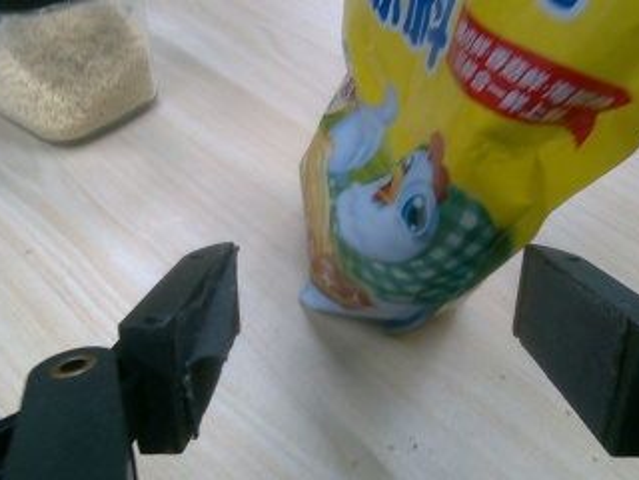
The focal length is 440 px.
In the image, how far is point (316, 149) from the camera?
0.537 feet

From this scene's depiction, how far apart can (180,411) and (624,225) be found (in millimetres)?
262

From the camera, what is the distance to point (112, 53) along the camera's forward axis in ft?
0.708

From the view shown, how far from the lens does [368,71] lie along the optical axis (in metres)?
0.132

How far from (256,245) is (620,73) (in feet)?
0.506

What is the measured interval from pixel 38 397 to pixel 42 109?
205 millimetres

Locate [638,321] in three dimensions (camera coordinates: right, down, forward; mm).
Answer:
(50, 13, 65)

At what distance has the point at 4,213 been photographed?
0.643 feet

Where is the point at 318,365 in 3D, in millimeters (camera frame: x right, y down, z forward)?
(0, 48, 166)

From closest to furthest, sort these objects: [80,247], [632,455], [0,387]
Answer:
[632,455] → [0,387] → [80,247]

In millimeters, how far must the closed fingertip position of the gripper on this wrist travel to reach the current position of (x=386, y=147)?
38

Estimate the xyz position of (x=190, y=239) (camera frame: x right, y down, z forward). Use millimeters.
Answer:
(-58, 0, 198)

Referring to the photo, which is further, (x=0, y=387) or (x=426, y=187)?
(x=0, y=387)

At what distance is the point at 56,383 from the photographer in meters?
0.061

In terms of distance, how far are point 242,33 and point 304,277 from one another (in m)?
0.226

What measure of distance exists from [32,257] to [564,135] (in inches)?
7.73

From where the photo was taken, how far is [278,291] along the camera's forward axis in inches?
7.31

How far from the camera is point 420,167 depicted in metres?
0.109

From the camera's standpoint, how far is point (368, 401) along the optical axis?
0.160m

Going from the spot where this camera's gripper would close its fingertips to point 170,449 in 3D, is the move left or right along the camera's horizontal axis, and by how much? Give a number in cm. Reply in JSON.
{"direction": "left", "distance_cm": 3.7}

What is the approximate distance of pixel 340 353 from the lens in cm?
17.1

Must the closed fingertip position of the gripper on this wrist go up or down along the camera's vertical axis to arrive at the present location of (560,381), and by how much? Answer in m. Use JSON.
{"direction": "down", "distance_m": 0.021}

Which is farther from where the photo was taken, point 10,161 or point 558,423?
point 10,161

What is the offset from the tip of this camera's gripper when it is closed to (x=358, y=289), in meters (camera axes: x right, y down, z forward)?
(0.000, 0.010, 0.034)

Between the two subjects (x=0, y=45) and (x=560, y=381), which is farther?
(x=0, y=45)

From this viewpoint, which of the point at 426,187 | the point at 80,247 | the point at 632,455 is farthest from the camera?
the point at 80,247

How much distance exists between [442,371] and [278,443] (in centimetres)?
6.9
